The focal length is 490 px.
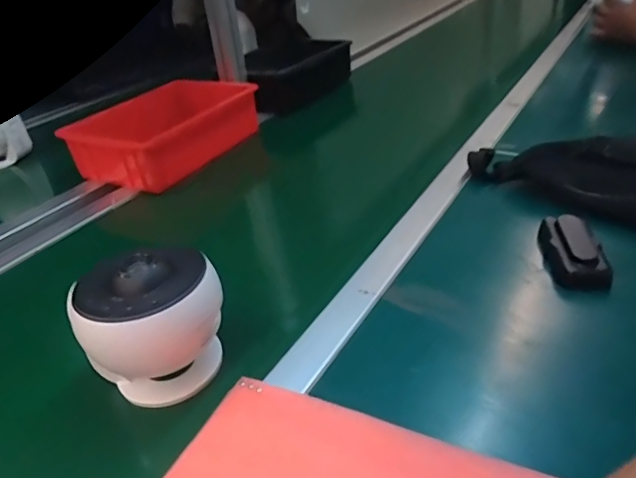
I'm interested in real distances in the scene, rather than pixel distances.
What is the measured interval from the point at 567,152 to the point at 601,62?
30.62 inches

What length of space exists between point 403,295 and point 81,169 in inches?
23.74

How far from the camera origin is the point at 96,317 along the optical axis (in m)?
0.36

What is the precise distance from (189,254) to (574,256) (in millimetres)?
372

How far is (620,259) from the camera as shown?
514 mm

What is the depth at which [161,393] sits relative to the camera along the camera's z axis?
425 mm

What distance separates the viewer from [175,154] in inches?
30.21

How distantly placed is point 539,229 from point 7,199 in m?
0.96

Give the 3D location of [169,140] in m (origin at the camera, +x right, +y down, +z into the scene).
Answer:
(-0.229, -0.152, 0.751)

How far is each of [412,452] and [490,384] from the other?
0.339 ft

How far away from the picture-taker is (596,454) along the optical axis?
0.32 m

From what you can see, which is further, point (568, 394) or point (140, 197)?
point (140, 197)

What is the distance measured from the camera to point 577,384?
1.237 feet

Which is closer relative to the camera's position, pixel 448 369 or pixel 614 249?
pixel 448 369

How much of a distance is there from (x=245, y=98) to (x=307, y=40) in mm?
614

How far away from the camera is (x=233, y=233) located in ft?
3.55

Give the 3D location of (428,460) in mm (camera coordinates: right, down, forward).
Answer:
(75, 152, 333)

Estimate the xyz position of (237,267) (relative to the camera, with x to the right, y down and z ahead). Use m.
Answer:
(-0.184, 0.066, 1.109)

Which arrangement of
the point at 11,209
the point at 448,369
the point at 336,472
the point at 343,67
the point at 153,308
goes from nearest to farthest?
the point at 336,472
the point at 153,308
the point at 448,369
the point at 11,209
the point at 343,67

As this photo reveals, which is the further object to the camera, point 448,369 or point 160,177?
point 160,177

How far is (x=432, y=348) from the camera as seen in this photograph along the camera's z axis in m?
0.44

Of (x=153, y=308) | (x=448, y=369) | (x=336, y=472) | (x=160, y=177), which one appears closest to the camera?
(x=336, y=472)

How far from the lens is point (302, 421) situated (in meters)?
0.36
